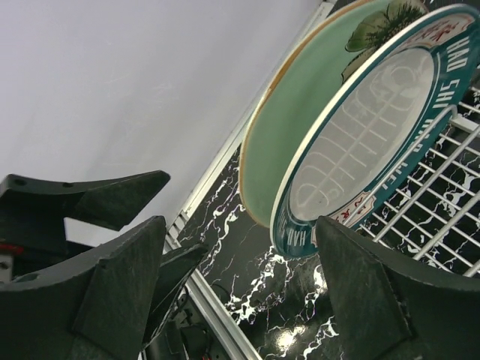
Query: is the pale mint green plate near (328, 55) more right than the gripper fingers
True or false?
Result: true
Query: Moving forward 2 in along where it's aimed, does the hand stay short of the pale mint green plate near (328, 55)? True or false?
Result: true
